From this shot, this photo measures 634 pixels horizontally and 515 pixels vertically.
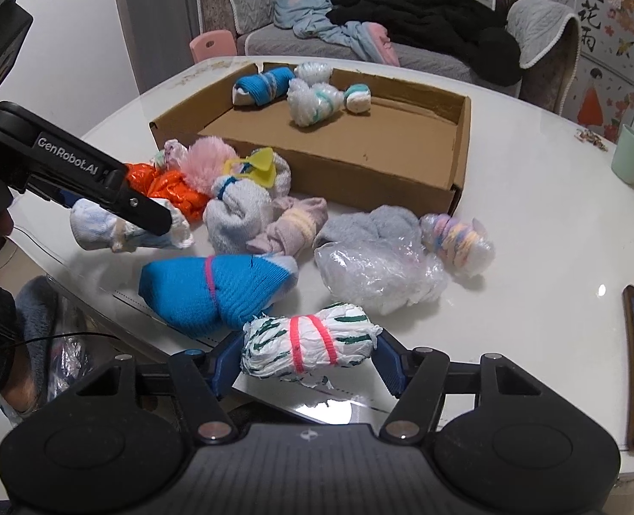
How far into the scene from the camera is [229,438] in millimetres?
61

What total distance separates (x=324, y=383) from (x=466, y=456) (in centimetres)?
13.2

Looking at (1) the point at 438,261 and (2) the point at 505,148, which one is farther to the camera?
(2) the point at 505,148

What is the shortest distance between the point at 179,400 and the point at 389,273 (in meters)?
0.132

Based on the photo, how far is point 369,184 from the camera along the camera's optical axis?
242mm

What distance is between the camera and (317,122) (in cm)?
35.7

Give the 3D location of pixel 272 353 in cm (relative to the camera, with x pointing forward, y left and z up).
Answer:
(12.2, 1.8, -3.8)

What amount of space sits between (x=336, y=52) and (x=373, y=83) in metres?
0.910

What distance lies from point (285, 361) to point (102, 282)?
205mm

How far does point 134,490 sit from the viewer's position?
4.0cm

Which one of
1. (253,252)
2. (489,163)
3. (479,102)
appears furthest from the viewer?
(479,102)

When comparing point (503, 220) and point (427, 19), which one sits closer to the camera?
point (503, 220)

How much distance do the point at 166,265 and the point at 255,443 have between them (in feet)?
0.474

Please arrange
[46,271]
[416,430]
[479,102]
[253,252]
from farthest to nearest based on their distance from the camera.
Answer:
[479,102] → [46,271] → [253,252] → [416,430]

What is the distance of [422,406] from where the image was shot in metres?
0.073

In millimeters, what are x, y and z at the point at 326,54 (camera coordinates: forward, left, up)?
(1099, -39, 821)

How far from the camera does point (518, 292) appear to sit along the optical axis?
8.26 inches

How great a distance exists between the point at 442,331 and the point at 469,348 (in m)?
0.022

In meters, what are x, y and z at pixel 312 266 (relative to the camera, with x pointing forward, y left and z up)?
(0.229, 0.003, -0.006)

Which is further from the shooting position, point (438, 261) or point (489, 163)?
point (489, 163)

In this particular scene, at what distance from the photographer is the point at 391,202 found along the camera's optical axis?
24.5 centimetres

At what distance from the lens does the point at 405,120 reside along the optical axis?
363 mm

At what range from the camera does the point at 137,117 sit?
46.2cm
